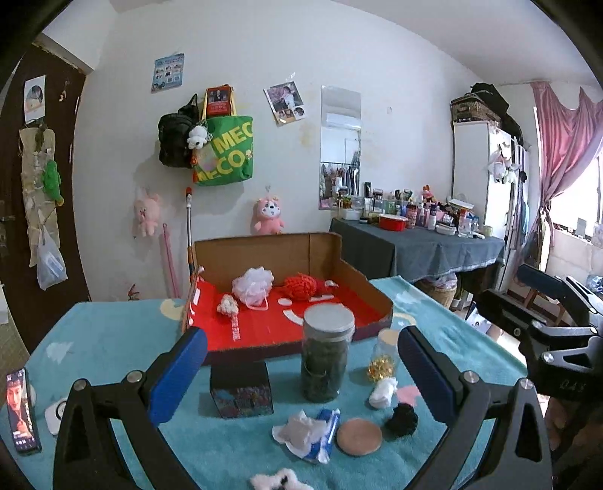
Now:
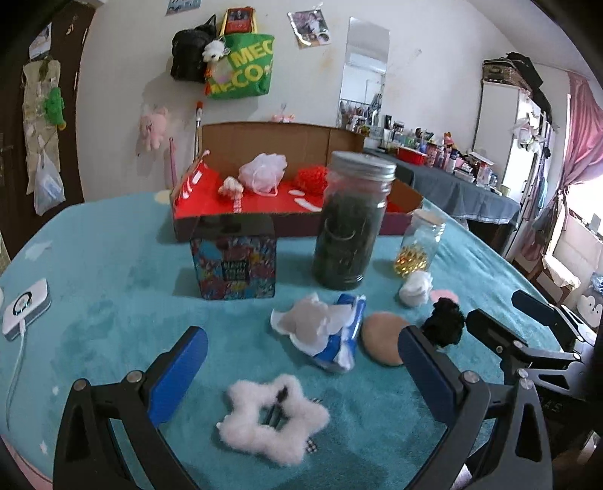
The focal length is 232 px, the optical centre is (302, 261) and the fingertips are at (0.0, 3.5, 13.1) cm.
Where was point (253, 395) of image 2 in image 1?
[266, 483]
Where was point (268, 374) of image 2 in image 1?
[274, 468]
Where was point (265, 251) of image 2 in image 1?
[263, 393]
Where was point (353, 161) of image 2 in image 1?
[319, 332]
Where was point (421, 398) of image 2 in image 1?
[380, 474]
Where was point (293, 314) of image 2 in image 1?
[287, 428]
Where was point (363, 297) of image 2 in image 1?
[338, 411]
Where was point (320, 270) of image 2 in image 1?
[305, 390]
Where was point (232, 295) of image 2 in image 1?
[243, 415]
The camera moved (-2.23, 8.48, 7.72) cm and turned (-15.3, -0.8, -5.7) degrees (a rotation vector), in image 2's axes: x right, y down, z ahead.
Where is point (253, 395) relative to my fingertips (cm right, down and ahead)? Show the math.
In image 1: (266, 483)
Lens distortion: too large to triangulate
Depth ~ 11.8 cm
Right of the camera ~ -2.9 cm
Down from the camera ~ 7.9 cm
From the fingertips = (right, down, depth) - fingertips = (-2.9, 7.9, 11.8) - (0.0, 3.5, 13.1) = (-2.9, 4.4, -1.3) cm
Would closing now pinch that exact spot? no
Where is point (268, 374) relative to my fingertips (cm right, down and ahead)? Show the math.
In image 1: (274, 468)
Lens distortion: too large to triangulate
Depth ~ 14.6 cm
Right of the camera ~ -2.3 cm
Down from the camera ~ 7.8 cm
From the fingertips = (right, down, depth) - fingertips = (-2.3, 7.8, 14.6) - (0.0, 3.5, 13.1) = (-2.3, 4.3, 1.5) cm
Would closing now pinch that exact spot? no
